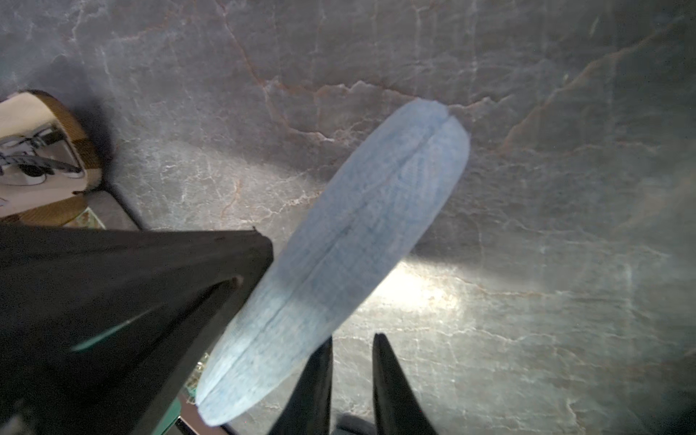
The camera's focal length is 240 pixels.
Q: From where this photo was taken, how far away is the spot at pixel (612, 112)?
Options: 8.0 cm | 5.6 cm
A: 8.0 cm
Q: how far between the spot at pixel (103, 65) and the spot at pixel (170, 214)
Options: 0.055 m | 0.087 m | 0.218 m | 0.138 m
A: 0.087 m
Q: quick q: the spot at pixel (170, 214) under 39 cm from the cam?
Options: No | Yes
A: Yes
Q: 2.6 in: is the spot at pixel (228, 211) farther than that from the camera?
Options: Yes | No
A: Yes
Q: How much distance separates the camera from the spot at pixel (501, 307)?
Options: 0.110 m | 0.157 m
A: 0.110 m
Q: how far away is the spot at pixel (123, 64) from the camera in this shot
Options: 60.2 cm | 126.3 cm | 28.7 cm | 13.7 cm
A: 13.7 cm
